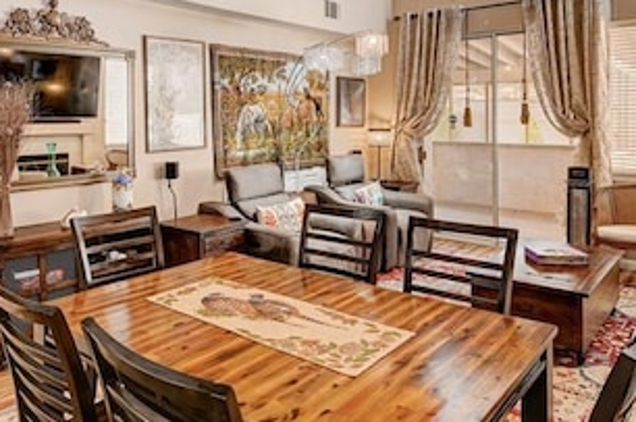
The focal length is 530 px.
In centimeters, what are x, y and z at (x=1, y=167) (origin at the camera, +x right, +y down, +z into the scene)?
(-202, -27, 312)

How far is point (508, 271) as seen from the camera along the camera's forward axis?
2.24 m

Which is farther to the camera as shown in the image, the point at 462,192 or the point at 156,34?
the point at 462,192

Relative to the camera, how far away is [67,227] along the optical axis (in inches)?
135

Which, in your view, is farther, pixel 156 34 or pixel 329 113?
pixel 329 113

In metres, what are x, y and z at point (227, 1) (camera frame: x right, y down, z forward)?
(-0.83, -1.91, 4.47)

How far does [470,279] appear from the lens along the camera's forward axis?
2.36m

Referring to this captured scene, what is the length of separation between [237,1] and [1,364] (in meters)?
3.40

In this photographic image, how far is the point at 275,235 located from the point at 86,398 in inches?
113

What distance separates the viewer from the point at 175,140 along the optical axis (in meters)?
4.51

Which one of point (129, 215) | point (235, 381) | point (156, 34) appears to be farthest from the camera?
point (156, 34)

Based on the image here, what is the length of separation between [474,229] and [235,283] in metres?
1.02

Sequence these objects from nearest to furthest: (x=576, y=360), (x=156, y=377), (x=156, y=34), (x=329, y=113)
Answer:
(x=156, y=377) → (x=576, y=360) → (x=156, y=34) → (x=329, y=113)

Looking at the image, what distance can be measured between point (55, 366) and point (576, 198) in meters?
5.02

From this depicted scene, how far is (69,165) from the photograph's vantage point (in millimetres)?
3727

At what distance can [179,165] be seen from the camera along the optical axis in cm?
458

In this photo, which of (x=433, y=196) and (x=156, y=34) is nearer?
(x=156, y=34)

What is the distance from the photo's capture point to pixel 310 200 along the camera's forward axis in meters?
5.00

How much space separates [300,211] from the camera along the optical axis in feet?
15.5

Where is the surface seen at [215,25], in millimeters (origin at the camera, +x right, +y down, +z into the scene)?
(-1003, -1786, 4773)

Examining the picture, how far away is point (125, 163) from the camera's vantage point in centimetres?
408

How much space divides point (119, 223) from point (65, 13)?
6.86 ft

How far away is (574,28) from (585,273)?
2950 millimetres
